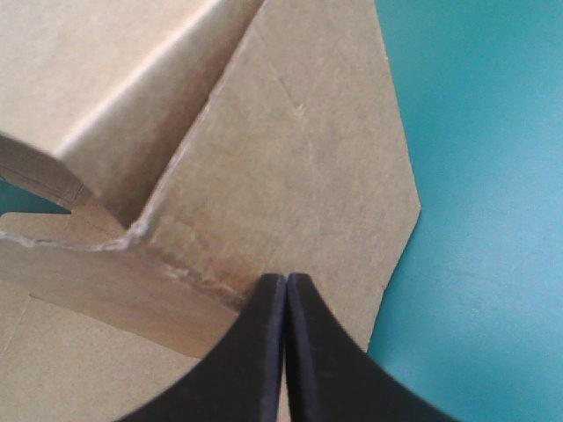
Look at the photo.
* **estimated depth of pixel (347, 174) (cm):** 15.6
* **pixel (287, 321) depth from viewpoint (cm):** 10.2
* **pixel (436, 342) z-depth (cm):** 23.2
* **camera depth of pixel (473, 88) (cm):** 26.5
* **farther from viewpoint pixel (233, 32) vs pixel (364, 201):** pixel (364, 201)
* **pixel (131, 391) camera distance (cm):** 30.7
